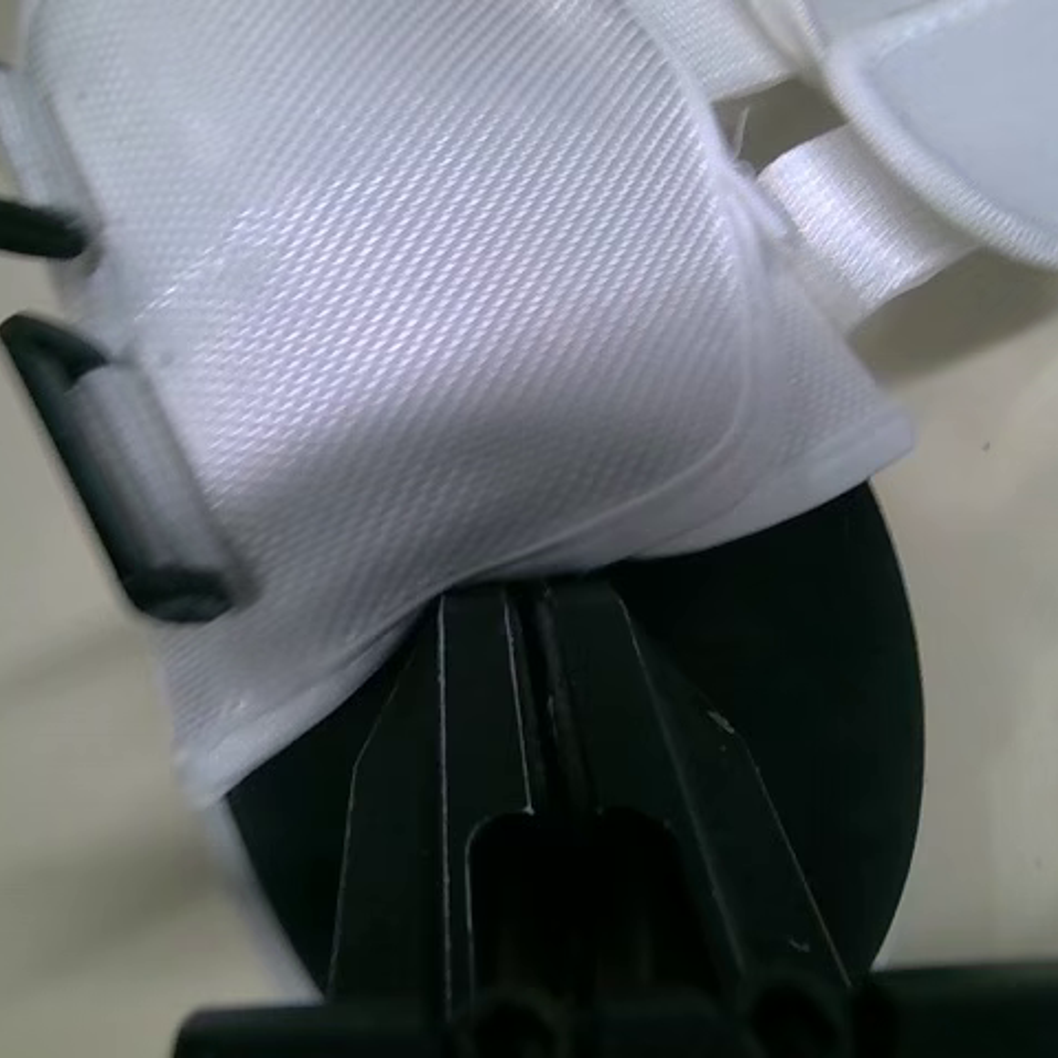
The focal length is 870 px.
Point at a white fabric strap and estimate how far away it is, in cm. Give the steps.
Location: (871, 241)
Edges: (812, 142), (906, 289)
Size in pixels = sqrt((906 - 812)^2 + (289 - 142)^2) = 174 px
Actual size: about 2.0 cm
Distance = focal length * actual size / size in pixels = 870 * 2.0 / 174 = 10.0 cm
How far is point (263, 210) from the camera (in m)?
0.091
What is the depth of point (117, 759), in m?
0.124
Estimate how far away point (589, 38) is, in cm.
9.3
